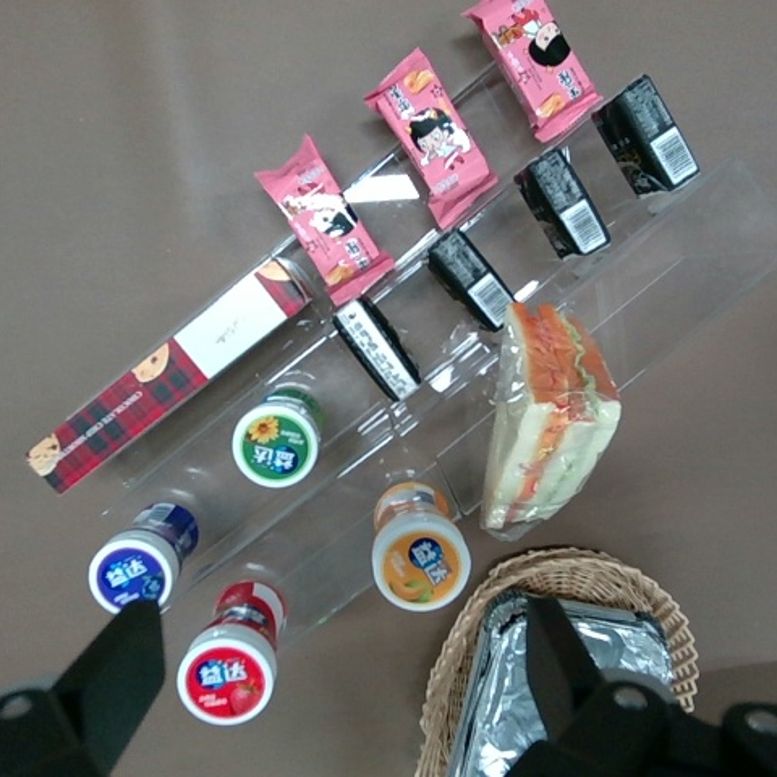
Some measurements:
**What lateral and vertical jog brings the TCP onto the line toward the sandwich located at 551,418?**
Right by 9.2 cm, up by 1.7 cm

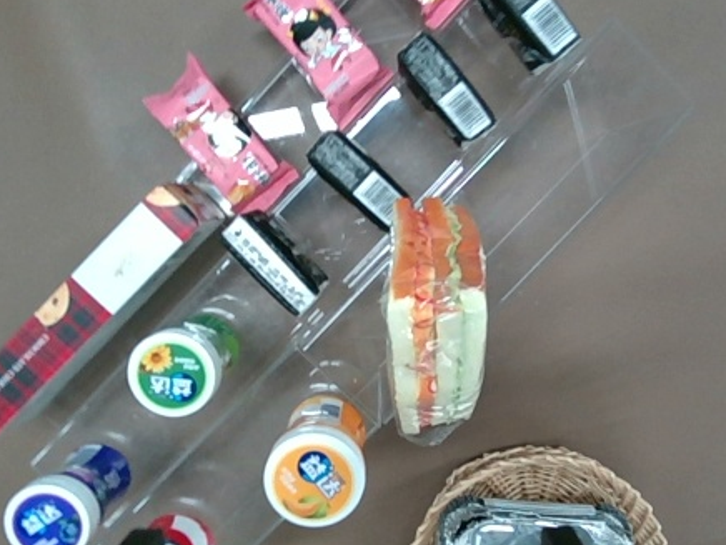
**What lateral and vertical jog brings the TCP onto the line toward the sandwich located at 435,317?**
Right by 2.6 cm, up by 3.0 cm

